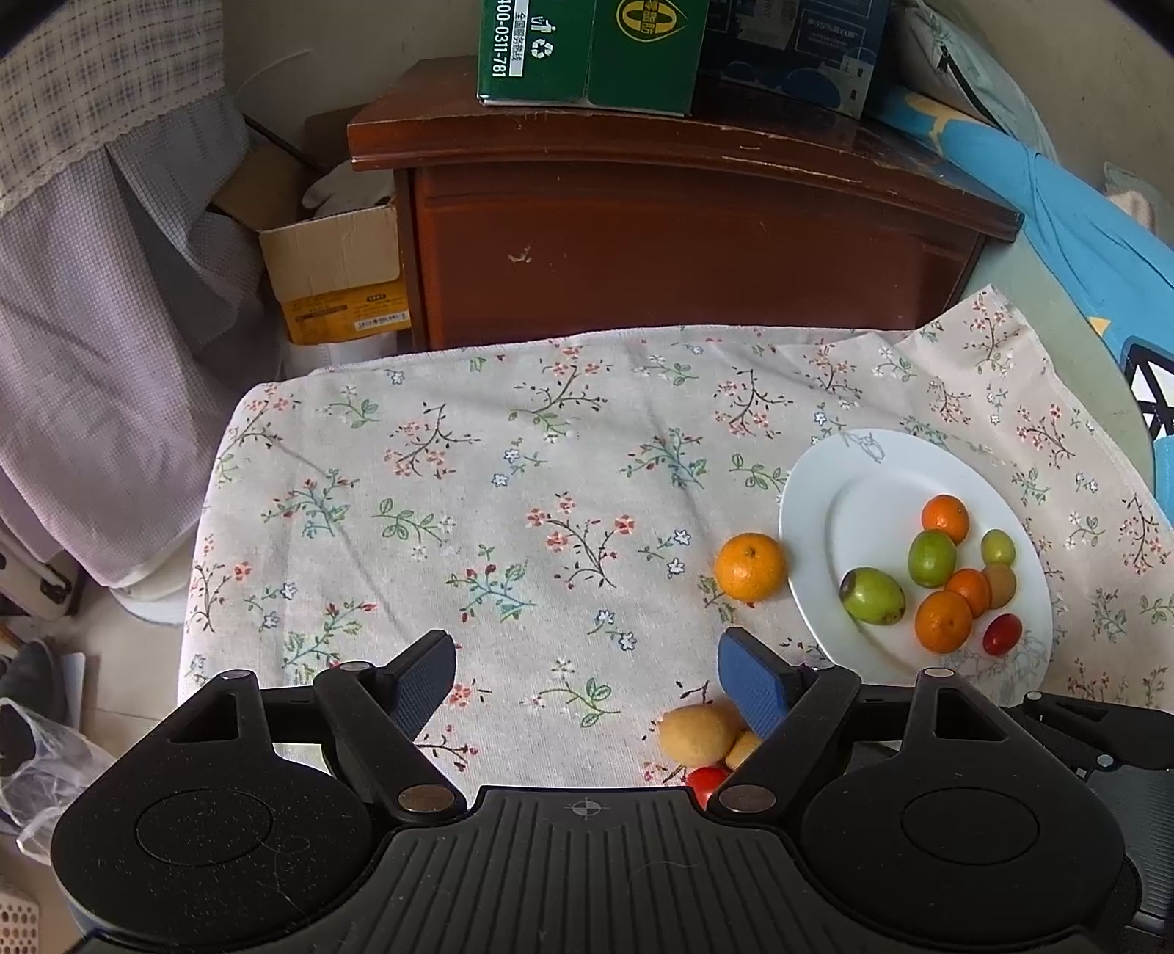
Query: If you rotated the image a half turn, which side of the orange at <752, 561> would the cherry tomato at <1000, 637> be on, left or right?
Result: left
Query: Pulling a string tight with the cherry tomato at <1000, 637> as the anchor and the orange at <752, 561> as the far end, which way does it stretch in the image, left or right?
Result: left
